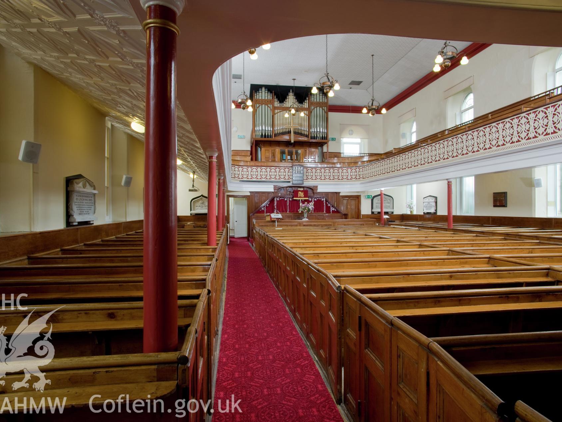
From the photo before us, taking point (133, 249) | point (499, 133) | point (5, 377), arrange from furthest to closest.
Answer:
point (499, 133), point (133, 249), point (5, 377)

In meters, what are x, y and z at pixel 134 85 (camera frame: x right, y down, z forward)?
(-1.64, -1.42, 3.41)

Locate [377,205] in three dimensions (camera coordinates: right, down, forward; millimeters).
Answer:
(5143, -268, 15831)

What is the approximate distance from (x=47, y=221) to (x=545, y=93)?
9.66 metres

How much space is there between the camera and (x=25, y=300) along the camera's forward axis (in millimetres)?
2335

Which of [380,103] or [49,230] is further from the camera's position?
[380,103]

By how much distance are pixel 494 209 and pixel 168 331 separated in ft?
38.7

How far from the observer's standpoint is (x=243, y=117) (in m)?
16.6

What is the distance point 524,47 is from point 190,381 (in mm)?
12265

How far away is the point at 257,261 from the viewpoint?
8.50 metres

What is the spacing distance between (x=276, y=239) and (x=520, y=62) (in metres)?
9.61

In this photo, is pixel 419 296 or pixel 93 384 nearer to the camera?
pixel 93 384

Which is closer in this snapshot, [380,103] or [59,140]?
[59,140]

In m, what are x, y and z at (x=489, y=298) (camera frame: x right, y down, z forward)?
(1.51, 0.63, 2.12)

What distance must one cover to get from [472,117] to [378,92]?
5.76m

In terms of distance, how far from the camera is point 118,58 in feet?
9.07

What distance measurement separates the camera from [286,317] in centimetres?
408

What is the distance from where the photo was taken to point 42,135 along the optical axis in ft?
13.9

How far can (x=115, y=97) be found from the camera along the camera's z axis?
4392 millimetres

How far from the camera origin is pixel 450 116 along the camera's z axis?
479 inches

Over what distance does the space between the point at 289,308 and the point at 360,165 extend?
10803 mm

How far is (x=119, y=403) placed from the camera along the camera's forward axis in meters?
1.19

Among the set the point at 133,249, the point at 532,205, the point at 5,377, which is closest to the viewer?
the point at 5,377
